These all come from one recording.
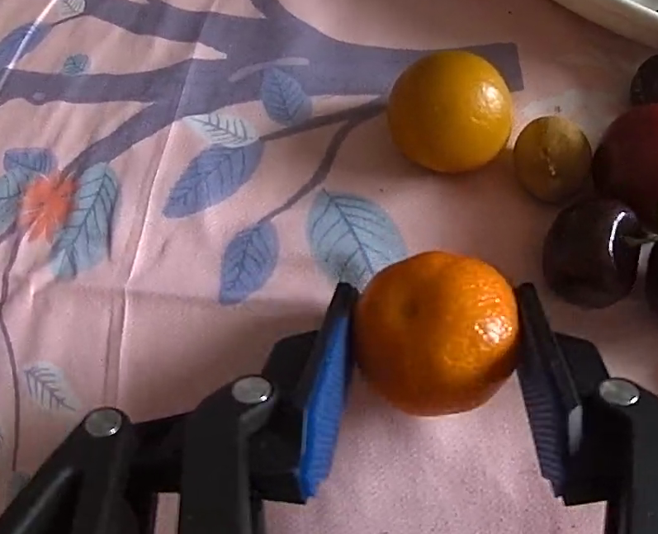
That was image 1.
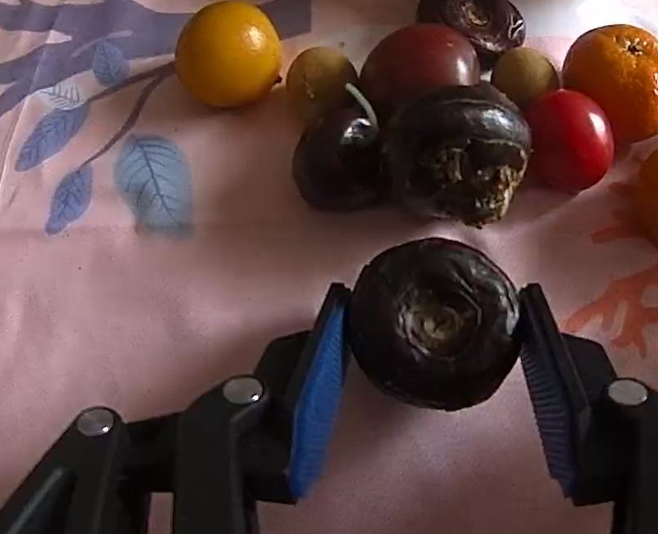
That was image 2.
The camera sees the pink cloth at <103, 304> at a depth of 0.15 metres.
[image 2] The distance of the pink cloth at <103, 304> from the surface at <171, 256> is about 0.03 metres.
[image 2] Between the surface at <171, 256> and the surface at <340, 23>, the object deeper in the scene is the surface at <340, 23>.
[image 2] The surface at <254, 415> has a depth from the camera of 0.08 metres.
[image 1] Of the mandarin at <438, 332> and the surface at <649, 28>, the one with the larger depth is the surface at <649, 28>.
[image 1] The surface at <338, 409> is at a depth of 0.11 metres.
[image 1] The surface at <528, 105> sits 0.16 metres from the camera.
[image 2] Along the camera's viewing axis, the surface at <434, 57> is 0.14 metres out.
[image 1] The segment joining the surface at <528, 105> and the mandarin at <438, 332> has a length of 0.10 metres.
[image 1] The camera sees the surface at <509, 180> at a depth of 0.15 metres.
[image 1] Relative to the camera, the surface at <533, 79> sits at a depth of 0.16 metres.
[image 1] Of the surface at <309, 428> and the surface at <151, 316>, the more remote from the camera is the surface at <151, 316>.
